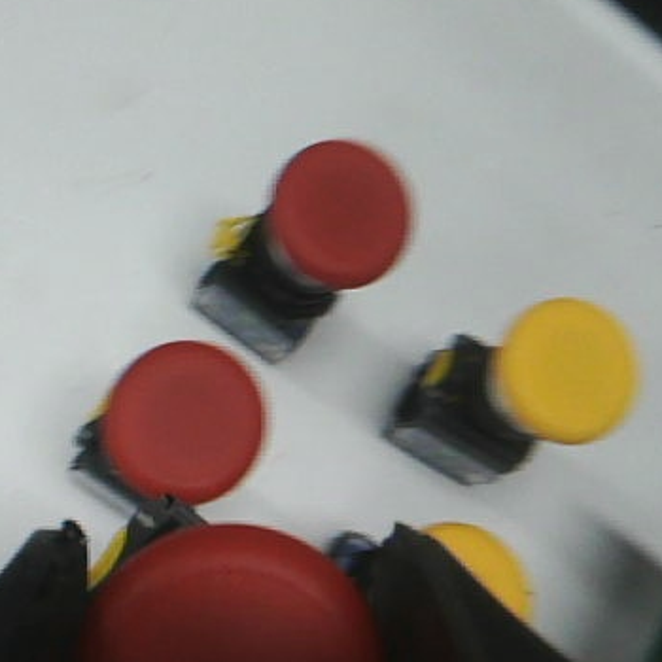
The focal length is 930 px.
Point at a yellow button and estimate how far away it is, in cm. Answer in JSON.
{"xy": [564, 373], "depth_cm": 23.4}
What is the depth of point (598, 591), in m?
0.306
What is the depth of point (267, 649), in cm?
10.6
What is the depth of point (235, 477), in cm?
20.8
